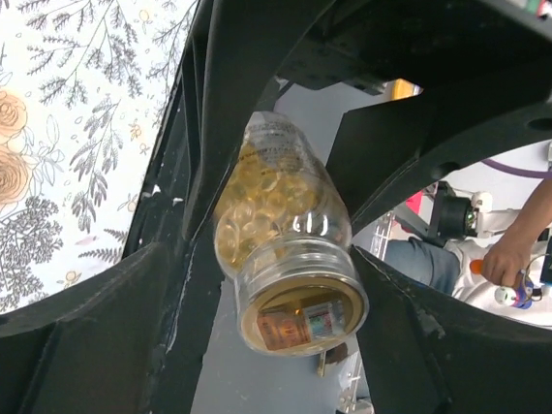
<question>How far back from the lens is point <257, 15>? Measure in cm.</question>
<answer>8.1</answer>
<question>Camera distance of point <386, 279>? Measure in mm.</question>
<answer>105</answer>
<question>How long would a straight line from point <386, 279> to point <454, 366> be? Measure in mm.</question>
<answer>38</answer>
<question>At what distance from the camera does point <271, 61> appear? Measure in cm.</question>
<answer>9.4</answer>
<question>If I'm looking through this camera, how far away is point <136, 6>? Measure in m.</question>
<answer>0.303</answer>
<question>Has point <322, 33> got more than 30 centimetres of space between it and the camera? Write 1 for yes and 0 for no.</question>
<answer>0</answer>
